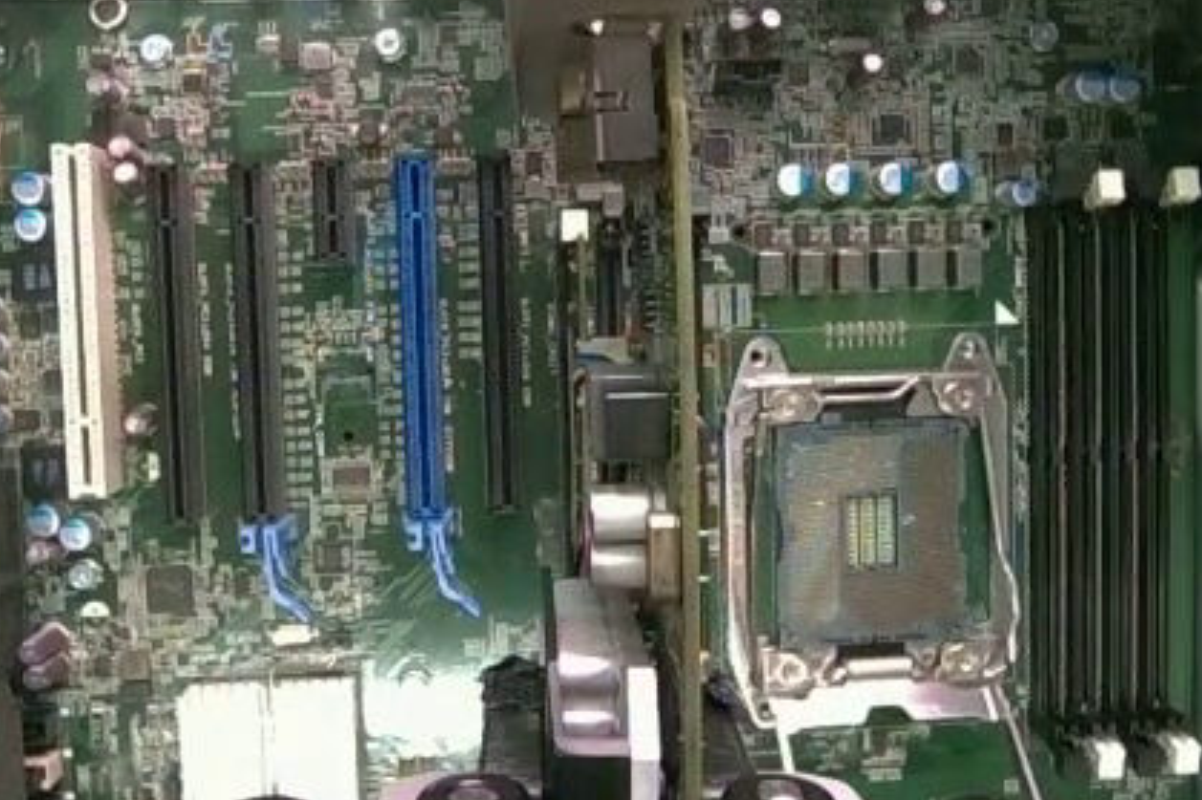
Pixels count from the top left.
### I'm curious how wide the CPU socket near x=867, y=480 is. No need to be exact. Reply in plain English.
Side to side, the width of the CPU socket near x=867, y=480 is about 7 cm.

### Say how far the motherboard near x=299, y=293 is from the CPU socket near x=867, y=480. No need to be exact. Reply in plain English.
The direct distance between the motherboard near x=299, y=293 and the CPU socket near x=867, y=480 works out to 15 cm.

